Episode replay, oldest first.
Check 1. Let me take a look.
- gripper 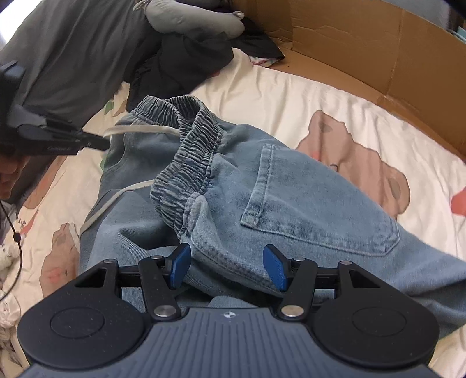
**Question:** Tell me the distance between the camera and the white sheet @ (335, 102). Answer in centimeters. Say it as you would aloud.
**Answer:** thirty-three centimetres

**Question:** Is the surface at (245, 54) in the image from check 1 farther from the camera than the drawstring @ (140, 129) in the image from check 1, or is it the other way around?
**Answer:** the surface at (245, 54) in the image from check 1

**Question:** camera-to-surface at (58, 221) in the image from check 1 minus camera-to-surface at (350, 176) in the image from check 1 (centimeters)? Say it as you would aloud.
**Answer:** eight centimetres

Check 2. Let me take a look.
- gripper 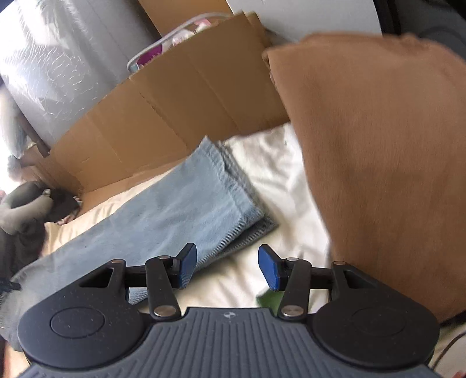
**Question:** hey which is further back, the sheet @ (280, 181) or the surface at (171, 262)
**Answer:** the sheet @ (280, 181)

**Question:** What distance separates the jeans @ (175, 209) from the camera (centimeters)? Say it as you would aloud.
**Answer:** thirty-one centimetres

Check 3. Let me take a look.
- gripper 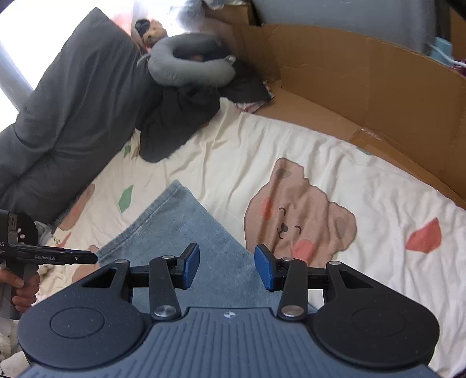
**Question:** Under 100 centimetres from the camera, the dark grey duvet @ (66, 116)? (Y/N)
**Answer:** Y

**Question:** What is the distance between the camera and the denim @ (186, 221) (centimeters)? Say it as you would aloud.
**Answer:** thirty-three centimetres

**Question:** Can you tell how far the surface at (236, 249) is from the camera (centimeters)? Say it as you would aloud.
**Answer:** twenty-eight centimetres

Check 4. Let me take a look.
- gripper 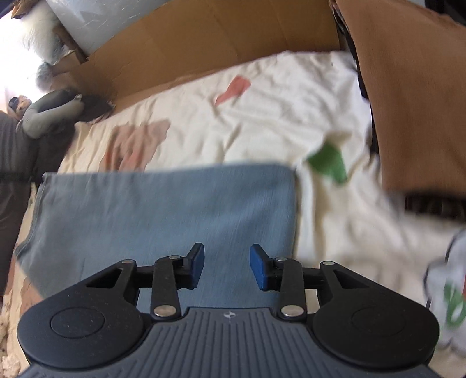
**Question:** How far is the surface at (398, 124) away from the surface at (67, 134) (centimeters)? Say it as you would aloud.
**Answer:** seventy-six centimetres

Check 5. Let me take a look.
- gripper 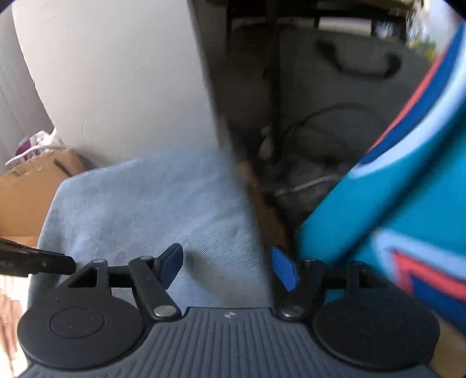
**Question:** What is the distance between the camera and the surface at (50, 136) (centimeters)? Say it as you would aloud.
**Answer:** thirty-one centimetres

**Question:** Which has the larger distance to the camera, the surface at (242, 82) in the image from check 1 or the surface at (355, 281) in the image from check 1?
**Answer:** the surface at (242, 82) in the image from check 1

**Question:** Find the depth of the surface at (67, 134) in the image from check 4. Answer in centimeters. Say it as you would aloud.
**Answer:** fifty-one centimetres

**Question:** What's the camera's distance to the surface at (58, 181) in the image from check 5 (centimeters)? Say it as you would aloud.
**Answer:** twenty-five centimetres

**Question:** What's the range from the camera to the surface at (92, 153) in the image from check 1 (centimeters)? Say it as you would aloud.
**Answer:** forty-two centimetres

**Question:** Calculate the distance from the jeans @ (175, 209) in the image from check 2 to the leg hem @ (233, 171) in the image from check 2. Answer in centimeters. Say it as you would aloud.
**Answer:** ten centimetres

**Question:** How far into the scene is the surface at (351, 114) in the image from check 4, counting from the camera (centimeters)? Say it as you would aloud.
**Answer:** twenty-three centimetres

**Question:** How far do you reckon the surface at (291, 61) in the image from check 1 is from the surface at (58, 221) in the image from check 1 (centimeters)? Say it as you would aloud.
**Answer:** sixty-six centimetres

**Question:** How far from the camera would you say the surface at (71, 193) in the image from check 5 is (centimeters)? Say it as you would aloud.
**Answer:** twenty centimetres

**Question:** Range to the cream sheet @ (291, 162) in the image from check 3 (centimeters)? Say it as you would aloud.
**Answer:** forty centimetres

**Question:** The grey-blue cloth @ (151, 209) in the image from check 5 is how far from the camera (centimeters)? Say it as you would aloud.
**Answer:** nineteen centimetres

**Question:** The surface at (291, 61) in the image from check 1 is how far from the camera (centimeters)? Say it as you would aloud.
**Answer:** forty-seven centimetres

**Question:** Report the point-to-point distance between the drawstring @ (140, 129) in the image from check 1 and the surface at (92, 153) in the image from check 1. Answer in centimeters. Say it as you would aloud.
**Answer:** twenty-one centimetres

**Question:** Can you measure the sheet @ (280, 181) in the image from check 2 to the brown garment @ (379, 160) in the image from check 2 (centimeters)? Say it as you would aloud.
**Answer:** sixteen centimetres

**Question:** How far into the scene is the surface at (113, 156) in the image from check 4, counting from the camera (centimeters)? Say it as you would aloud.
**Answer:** thirty-eight centimetres

